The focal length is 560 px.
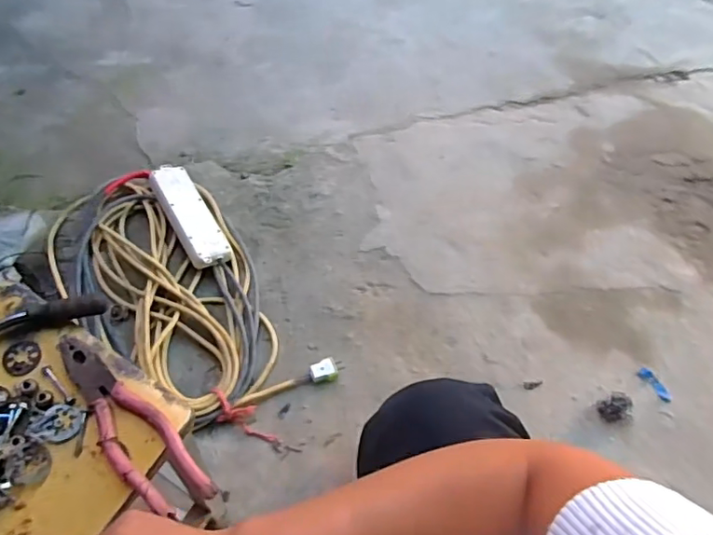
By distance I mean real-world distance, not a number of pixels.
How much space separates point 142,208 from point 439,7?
997mm

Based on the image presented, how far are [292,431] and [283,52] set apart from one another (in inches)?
37.64

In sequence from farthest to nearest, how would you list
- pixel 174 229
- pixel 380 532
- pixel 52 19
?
pixel 52 19 → pixel 174 229 → pixel 380 532

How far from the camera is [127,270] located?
40.13 inches

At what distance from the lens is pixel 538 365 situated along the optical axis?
0.996 meters

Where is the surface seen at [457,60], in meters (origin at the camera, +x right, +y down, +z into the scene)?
(0.267, -0.554, 1.527)

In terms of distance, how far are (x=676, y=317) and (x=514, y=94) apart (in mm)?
624

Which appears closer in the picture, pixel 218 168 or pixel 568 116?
pixel 218 168

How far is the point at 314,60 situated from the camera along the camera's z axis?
54.88 inches

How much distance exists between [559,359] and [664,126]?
66.9 cm

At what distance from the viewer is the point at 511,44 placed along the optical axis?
154.7 centimetres

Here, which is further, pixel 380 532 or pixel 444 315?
pixel 444 315

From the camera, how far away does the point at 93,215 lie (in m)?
1.059

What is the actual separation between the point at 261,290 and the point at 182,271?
0.154 m

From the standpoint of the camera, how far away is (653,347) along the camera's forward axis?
1.062m

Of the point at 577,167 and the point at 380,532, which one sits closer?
the point at 380,532

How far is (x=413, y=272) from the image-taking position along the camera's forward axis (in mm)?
1099

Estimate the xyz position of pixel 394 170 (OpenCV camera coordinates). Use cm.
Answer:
(8.0, -20.7, 120.7)

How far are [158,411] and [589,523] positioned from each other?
321 millimetres

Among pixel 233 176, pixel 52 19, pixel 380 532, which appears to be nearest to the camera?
pixel 380 532

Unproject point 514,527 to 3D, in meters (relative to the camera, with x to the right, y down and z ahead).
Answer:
(0.095, 0.158, 0.350)

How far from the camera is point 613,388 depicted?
1001mm

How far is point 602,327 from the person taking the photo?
1064mm
